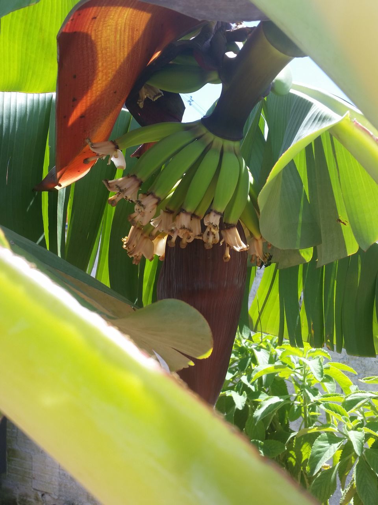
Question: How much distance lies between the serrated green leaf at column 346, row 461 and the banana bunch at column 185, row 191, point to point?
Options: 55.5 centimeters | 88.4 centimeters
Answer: 88.4 centimeters

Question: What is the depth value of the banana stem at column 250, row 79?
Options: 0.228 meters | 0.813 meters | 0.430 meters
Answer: 0.813 meters

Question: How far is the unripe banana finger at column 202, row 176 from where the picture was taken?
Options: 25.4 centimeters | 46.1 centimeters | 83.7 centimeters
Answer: 83.7 centimeters

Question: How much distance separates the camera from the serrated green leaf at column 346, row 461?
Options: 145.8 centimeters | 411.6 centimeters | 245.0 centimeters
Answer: 145.8 centimeters

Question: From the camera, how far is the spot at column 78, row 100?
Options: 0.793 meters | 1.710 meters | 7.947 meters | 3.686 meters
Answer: 0.793 meters

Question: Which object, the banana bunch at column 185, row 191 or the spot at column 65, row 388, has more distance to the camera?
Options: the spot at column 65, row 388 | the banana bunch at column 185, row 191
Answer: the banana bunch at column 185, row 191

